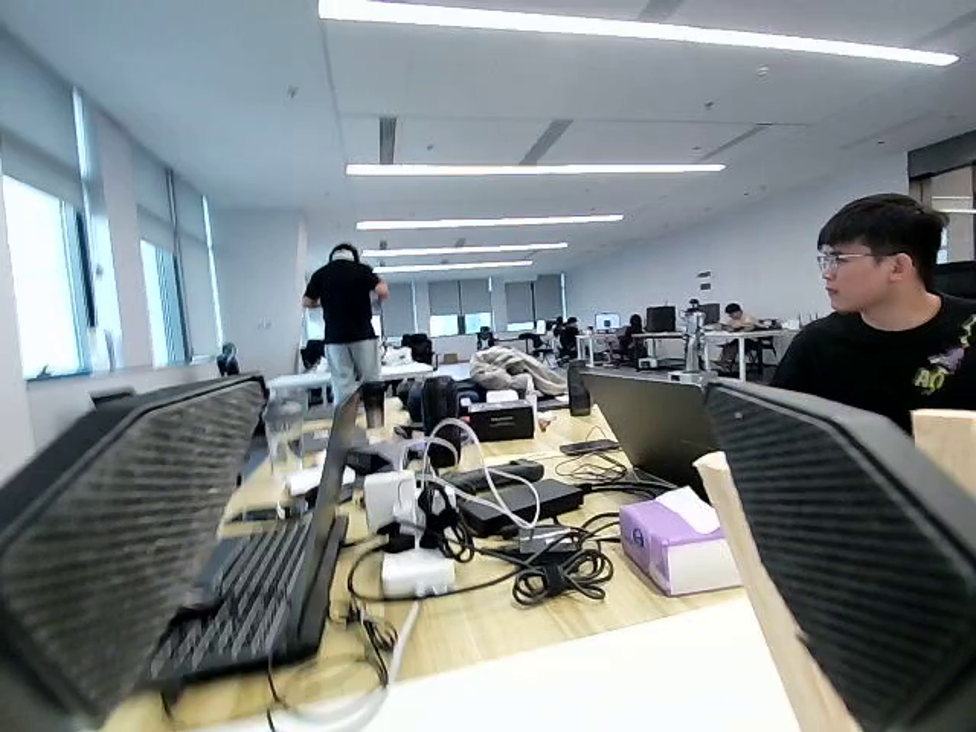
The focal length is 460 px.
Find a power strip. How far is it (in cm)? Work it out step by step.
Location: (414, 574)
Edges: (381, 575), (453, 570)
Size in the image = √((453 - 381)² + (575 - 570)²) = 72 px
Actual size ≈ 8.8 cm
Depth = focal length · actual size / size in the image = 460 · 8.8 / 72 = 56.2 cm
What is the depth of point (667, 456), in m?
0.817
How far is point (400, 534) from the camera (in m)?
0.649
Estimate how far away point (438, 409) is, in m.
1.106
